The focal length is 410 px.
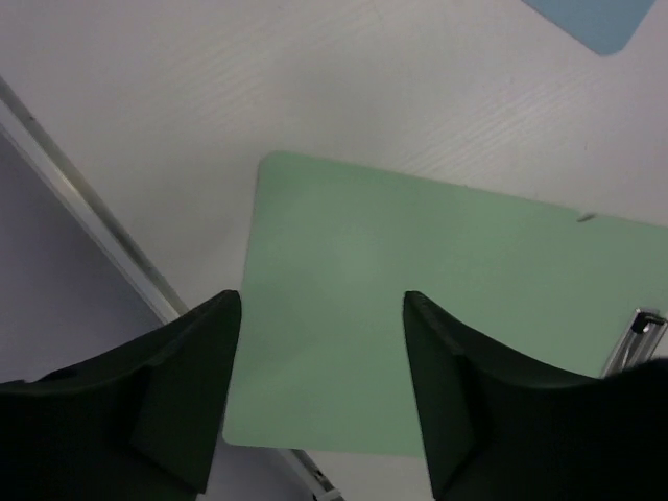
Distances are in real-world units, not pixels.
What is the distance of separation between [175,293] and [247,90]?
133 mm

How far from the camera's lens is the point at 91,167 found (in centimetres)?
22.7

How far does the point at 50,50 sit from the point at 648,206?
0.368m

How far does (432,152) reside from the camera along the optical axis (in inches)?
9.58

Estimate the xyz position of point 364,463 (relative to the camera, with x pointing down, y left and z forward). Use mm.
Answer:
(171, -23, 332)

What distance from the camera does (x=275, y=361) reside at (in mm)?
286

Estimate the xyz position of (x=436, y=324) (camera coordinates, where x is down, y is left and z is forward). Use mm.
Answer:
(18, -26, 107)

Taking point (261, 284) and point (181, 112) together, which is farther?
point (261, 284)

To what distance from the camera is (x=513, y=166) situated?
0.251 metres

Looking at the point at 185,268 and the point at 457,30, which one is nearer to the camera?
the point at 457,30

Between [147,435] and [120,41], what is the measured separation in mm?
206

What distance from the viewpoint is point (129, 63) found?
0.210 metres

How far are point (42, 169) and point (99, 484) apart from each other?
22.3 centimetres

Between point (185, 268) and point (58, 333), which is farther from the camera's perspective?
point (185, 268)

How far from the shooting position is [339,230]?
255mm

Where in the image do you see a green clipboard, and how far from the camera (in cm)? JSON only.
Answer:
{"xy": [360, 303], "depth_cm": 27.6}

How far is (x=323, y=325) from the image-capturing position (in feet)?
0.917

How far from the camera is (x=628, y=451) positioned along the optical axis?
4.0 centimetres
